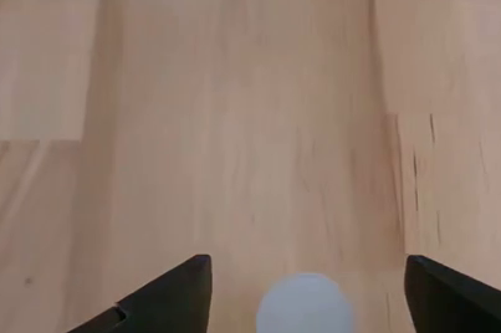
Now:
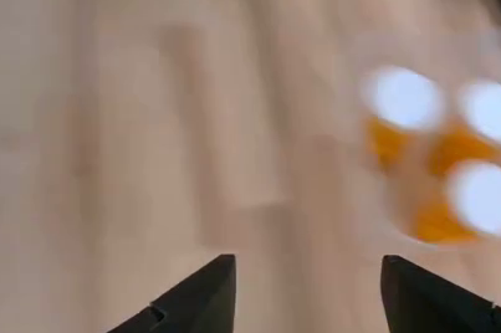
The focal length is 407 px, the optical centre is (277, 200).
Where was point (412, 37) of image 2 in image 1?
out of view
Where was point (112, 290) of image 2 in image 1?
[389, 25]
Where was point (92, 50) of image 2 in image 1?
out of view
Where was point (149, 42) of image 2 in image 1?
out of view
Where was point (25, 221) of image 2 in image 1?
out of view
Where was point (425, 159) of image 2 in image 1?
out of view
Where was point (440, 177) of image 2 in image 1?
out of view
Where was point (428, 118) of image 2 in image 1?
out of view
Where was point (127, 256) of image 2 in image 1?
out of view
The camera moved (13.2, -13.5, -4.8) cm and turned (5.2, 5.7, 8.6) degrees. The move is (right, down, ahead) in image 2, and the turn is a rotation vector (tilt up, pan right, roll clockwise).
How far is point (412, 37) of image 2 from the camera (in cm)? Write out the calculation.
Match in image 1: out of view, so can't triangulate
Estimated depth ~ 37.0 cm
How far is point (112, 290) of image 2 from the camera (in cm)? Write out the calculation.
Match in image 1: (389, 25)
Lens distortion: small
Without the rotation = (389, 25) rotated by (-5.2, -5.7, -8.6) degrees = (320, 59)
Parallax in y = 59 - 290 = -231 px
Pixels from centre = 59 - 200 = -141 px
Depth = (focal length * move down - pixels from centre * move ahead) / parallax = (407 * (-13.5) - (-141) * (-4.8)) / (-231) = (-5494.5 - 676.8) / (-231) = -6171.3 / (-231) = 26.7 cm
